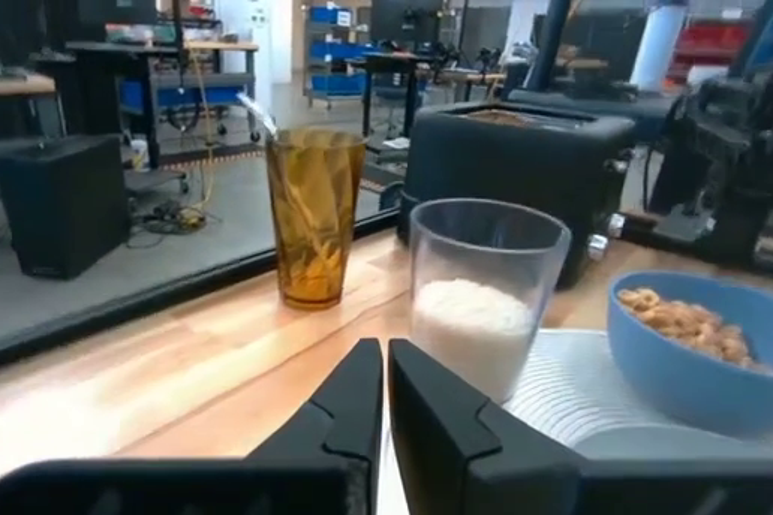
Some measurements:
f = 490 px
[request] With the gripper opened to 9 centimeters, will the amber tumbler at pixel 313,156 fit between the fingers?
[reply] Yes
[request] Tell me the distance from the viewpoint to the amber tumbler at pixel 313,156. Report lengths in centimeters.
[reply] Looks like 40.3 centimeters.
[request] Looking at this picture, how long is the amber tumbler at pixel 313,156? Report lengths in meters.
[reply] I make the amber tumbler at pixel 313,156 about 0.166 meters.
